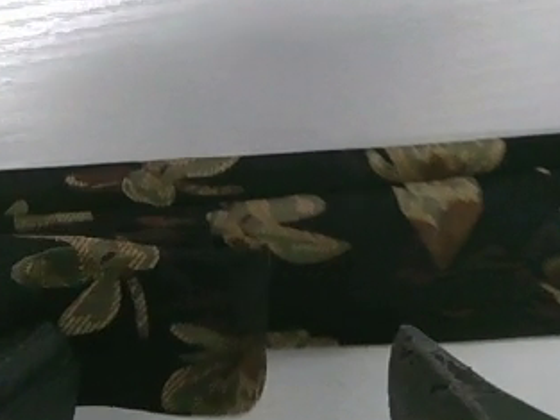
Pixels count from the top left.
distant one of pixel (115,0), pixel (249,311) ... Pixel (115,0).
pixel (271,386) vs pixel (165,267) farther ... Pixel (271,386).
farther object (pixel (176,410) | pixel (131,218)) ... Pixel (131,218).
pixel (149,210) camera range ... 0.179 meters.
